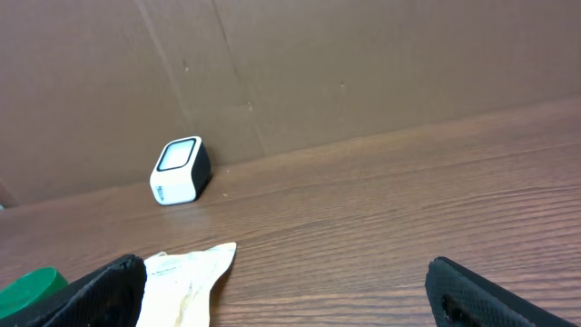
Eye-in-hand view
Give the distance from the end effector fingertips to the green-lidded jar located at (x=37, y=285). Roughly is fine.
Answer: 34 centimetres
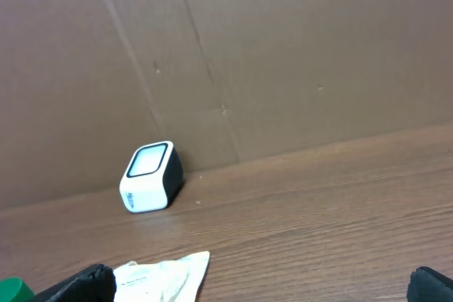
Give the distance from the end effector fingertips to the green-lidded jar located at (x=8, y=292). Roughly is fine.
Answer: 34 centimetres
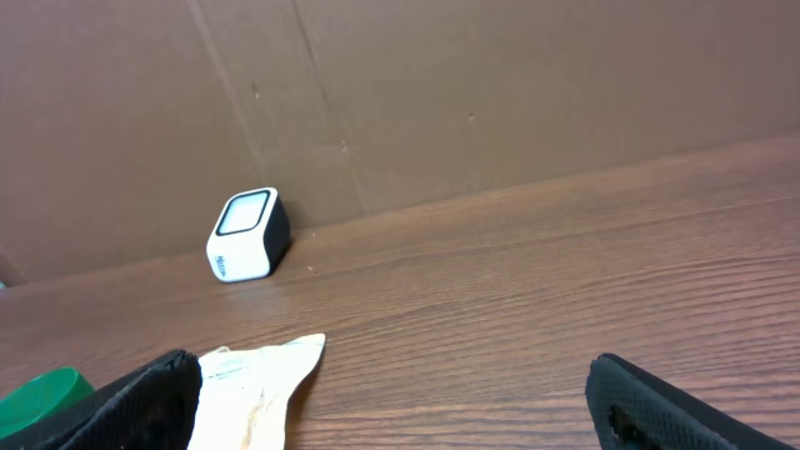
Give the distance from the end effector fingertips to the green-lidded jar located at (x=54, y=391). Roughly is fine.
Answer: 34 centimetres
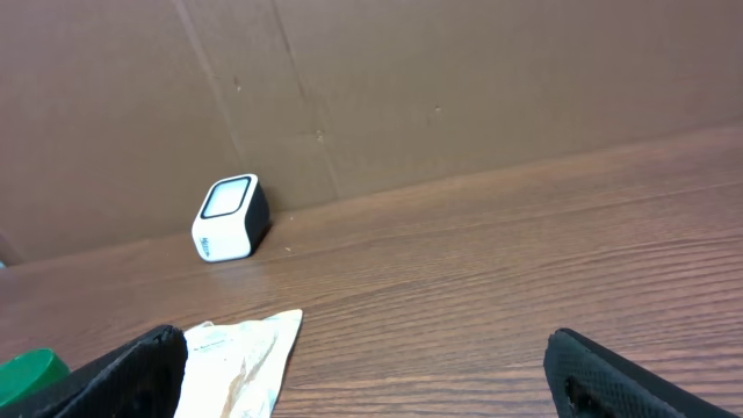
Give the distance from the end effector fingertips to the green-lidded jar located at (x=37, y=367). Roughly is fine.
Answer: 35 centimetres
